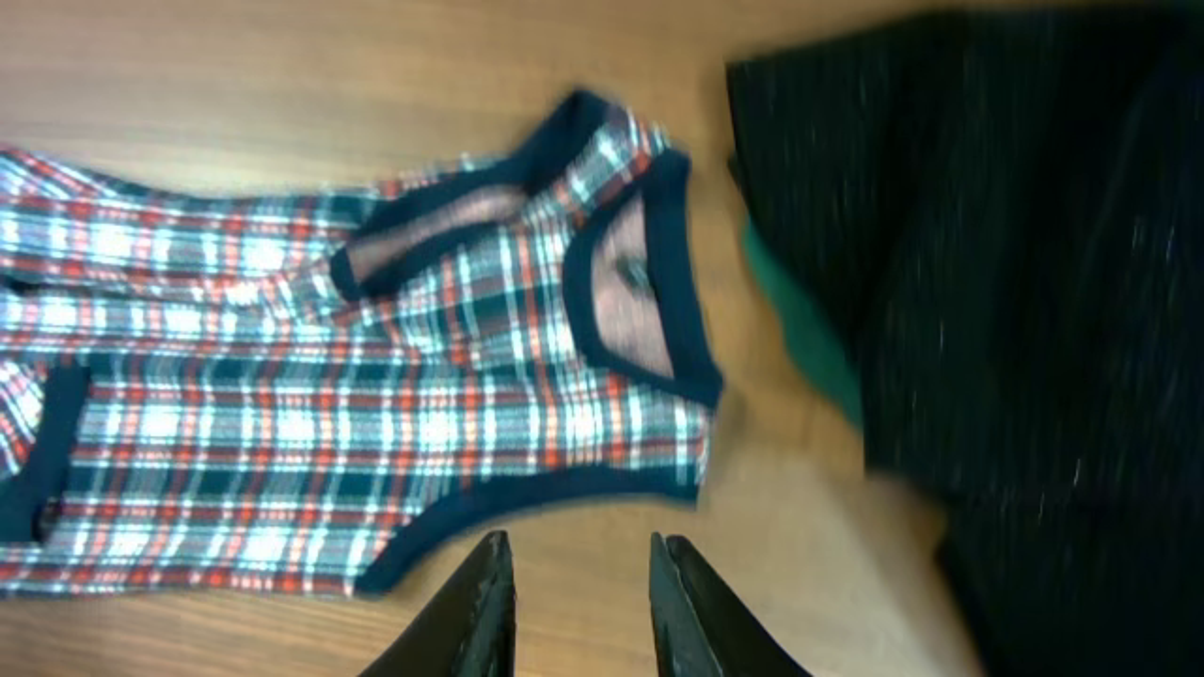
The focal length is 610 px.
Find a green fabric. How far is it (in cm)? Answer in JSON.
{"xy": [813, 345], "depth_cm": 37.3}
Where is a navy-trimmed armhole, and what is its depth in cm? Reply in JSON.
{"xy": [27, 489], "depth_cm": 37.5}
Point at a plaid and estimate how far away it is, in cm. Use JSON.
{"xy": [298, 412], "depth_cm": 38.5}
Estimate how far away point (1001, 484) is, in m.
0.275
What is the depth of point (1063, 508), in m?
0.283
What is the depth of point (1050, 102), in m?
0.311
